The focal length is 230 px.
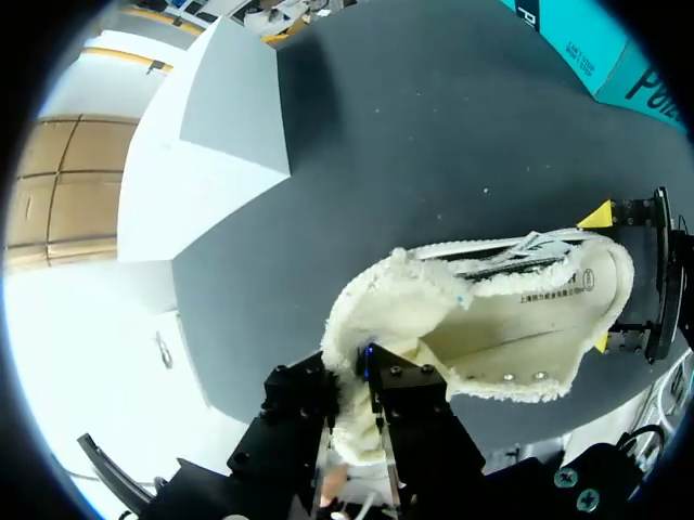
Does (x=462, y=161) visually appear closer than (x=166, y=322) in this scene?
Yes

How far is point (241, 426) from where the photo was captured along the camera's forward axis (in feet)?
3.76

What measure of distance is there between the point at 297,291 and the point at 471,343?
0.18 m

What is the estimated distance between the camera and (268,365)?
0.916ft

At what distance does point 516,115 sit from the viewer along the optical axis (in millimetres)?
138

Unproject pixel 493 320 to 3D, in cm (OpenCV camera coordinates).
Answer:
(10.7, 4.1, 14.7)

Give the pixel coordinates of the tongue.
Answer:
(383, 313)

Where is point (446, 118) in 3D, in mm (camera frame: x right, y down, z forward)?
(86, -137, 169)

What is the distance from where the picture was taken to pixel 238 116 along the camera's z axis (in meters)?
0.17

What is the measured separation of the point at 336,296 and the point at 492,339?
0.15 metres

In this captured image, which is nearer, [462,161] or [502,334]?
[502,334]

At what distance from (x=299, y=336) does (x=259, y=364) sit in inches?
3.98

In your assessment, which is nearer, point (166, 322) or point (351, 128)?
point (351, 128)

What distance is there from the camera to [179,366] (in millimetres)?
768

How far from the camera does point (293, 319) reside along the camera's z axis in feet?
0.83

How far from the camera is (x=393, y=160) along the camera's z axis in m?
0.19

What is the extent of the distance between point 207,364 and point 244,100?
0.46 metres

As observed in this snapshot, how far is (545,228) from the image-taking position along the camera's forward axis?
142 mm
